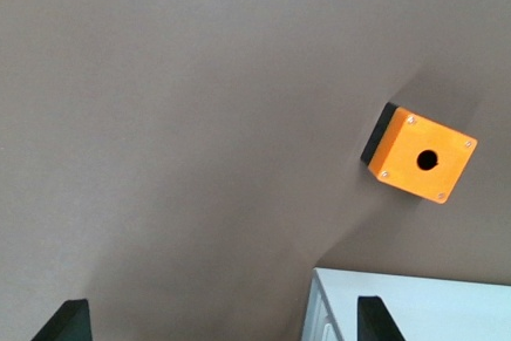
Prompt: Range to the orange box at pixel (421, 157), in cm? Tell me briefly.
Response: About 45.0 centimetres.

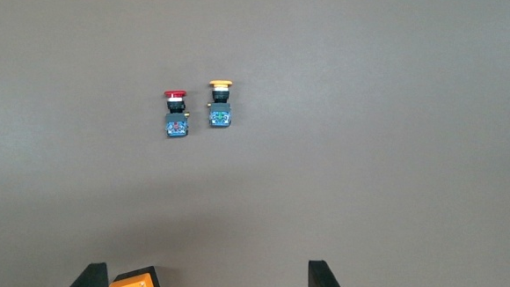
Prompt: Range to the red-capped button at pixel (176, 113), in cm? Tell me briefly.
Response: About 58.0 centimetres.

